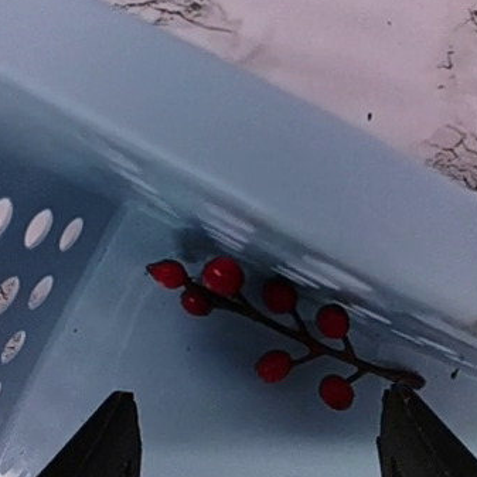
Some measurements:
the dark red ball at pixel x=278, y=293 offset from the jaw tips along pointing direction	2.7 cm
